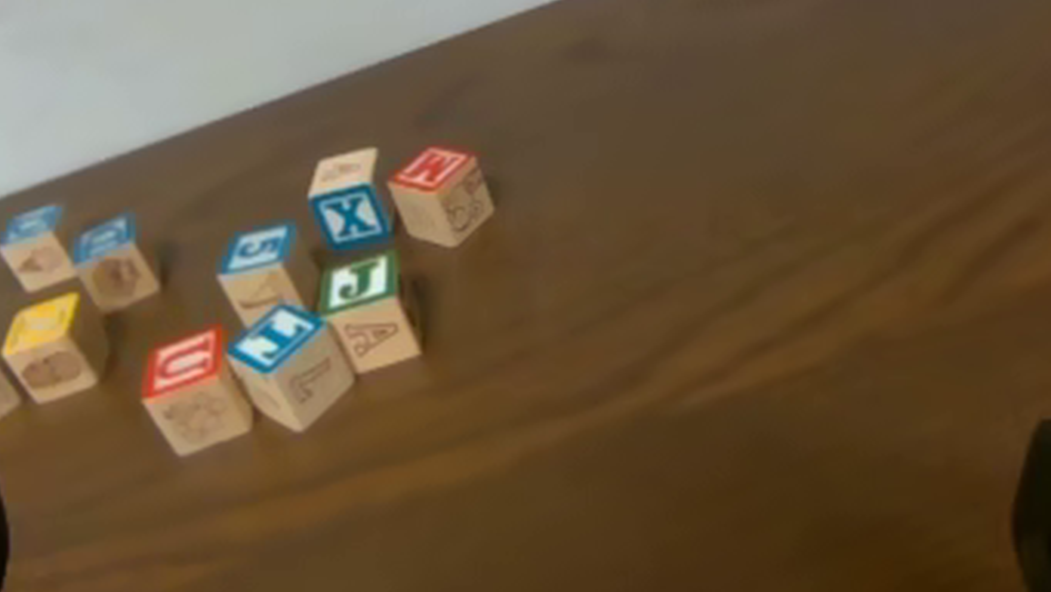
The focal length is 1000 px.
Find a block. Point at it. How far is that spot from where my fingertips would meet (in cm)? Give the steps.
Where the fingertips would meet: pixel (487, 532), depth ≈ 9.5 cm
Block: pixel (291, 365), depth ≈ 35.4 cm
Ahead = object depth - fingertip depth = 35.4 - 9.5 = 25.9 cm
Right of the fingertips ≈ -7.0 cm
Down from the fingertips ≈ 3.6 cm
Distance = sqrt(ahead^2 + right^2 + down^2) = sqrt(25.9^2 + (-7.0)^2 + 3.6^2) = 27.1 cm
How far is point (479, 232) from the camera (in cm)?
43.8
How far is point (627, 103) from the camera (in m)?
0.494
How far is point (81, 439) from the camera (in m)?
0.401
